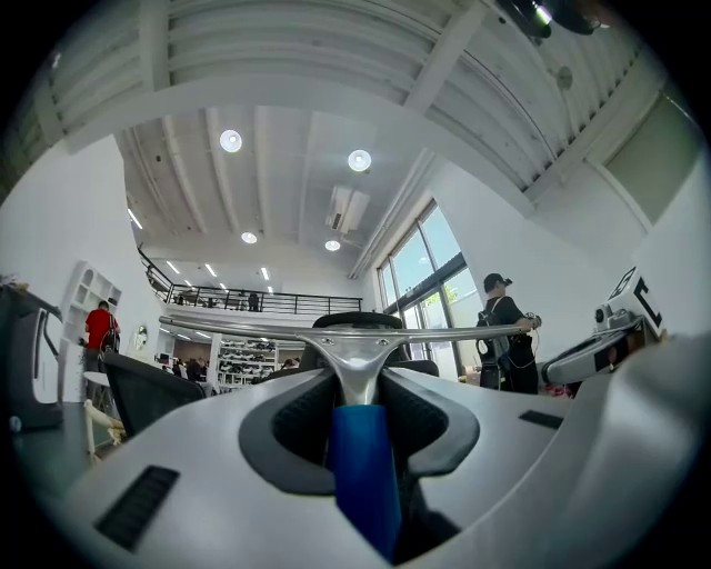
Depth estimate for point <340, 348>, please. Measure in m. Round it. Answer: Point <340, 348> has a depth from the camera of 0.1 meters.
Which object lies further away from the lens, point <461, 320> or point <280, 161>? Answer: Between point <461, 320> and point <280, 161>, the greater distance from the camera belongs to point <280, 161>.
Range to point <319, 272> (m)? Round it. Answer: The camera is separated from point <319, 272> by 6.4 meters.
Measure point <340, 348> to point <461, 320>, straight line. Measure in m. Round it. Answer: Going straight from point <340, 348> to point <461, 320> covers 3.6 meters.
